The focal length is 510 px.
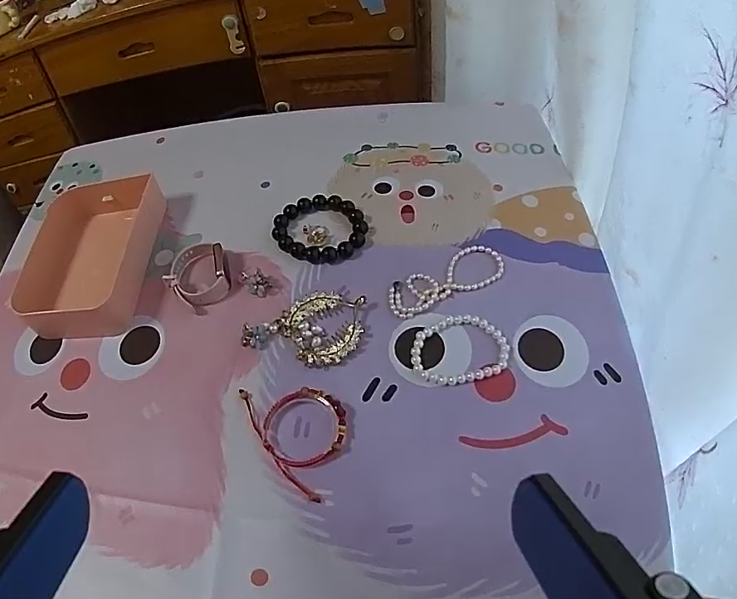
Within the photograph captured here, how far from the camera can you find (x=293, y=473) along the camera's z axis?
1.152 ft

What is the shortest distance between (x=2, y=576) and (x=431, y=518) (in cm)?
30.6

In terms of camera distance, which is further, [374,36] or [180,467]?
[374,36]

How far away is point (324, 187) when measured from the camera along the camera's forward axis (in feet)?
1.74

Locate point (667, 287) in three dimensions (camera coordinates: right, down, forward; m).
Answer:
(0.223, -0.012, 0.331)

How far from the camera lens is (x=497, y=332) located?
0.41 metres

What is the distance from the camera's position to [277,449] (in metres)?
0.36

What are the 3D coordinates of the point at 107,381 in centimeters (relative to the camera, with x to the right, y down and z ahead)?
(-23.0, 7.1, 40.3)

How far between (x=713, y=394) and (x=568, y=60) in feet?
1.11

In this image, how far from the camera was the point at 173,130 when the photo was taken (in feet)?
2.06

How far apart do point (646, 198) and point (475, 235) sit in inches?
6.90

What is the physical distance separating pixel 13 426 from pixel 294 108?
894 millimetres

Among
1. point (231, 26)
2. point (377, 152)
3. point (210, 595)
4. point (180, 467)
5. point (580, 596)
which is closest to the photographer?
point (580, 596)

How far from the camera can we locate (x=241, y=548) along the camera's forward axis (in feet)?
1.04

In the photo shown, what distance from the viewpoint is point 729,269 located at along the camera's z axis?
0.813 feet

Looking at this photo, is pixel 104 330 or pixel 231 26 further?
pixel 231 26

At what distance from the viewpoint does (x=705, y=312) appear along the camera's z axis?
0.928ft

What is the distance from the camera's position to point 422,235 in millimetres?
481

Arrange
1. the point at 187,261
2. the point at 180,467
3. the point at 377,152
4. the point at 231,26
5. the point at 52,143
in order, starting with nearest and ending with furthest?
the point at 180,467 → the point at 187,261 → the point at 377,152 → the point at 231,26 → the point at 52,143

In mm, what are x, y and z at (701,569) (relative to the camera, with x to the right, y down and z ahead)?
(235, 175, 255)

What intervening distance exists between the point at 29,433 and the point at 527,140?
2.022ft

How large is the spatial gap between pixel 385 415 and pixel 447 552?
0.374 feet

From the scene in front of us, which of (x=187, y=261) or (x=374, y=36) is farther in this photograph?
(x=374, y=36)
